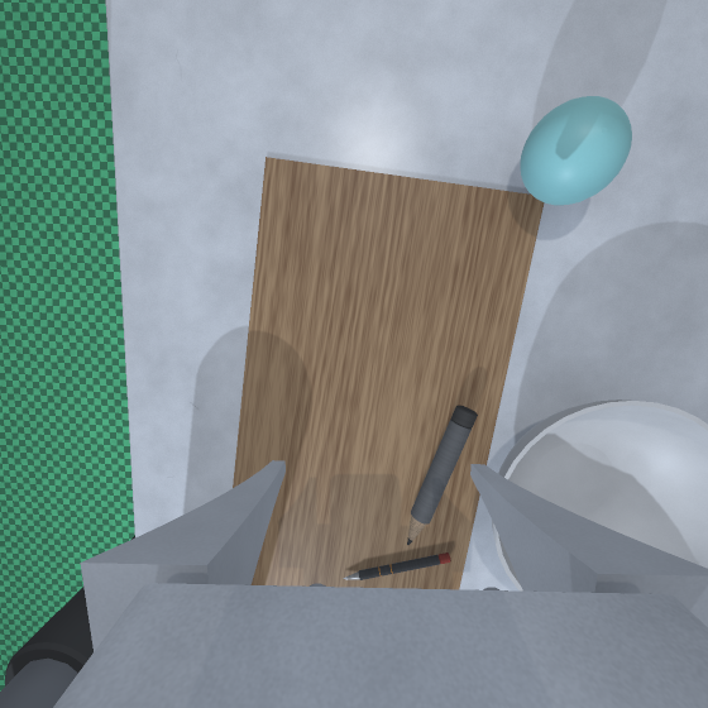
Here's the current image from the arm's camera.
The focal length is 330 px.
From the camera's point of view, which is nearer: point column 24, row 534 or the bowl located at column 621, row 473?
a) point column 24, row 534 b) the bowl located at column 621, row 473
b
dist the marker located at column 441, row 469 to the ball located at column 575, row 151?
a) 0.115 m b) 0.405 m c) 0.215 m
c
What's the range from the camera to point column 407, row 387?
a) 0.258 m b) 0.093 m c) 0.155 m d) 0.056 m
a
